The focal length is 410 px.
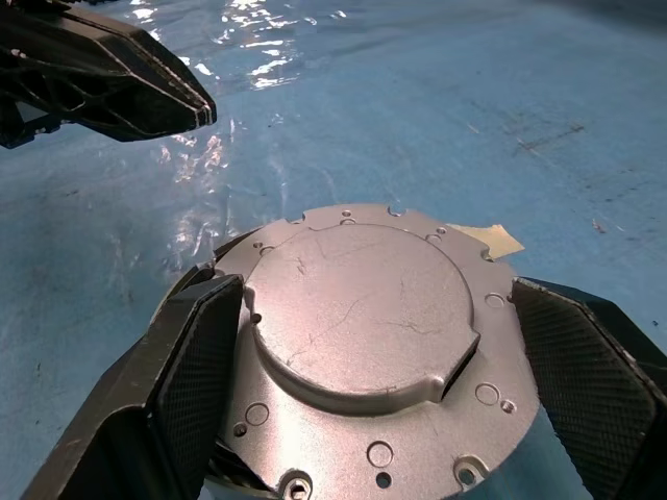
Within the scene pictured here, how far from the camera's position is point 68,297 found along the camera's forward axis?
0.183 metres

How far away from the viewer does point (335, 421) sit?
0.258ft

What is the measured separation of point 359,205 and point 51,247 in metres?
0.173

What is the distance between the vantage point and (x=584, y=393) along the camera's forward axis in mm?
72

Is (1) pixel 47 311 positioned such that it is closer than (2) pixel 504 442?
No

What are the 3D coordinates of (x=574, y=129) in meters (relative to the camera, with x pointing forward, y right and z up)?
(0.246, 0.149, 0.076)

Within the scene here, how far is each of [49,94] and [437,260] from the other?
116mm

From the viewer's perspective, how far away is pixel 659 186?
205 millimetres

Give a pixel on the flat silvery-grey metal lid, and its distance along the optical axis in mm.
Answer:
(366, 344), 85 mm

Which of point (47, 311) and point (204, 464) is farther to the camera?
point (47, 311)

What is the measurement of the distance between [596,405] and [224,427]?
0.222 feet

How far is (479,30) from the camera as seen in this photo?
0.379m

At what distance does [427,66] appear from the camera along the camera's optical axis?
1.088ft

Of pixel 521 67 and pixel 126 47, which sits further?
pixel 521 67

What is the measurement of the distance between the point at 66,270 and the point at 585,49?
409 millimetres

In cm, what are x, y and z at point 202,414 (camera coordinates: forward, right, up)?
(7.3, -2.3, -2.9)

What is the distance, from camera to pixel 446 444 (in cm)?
7.4

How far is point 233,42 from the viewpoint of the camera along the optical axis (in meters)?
0.399
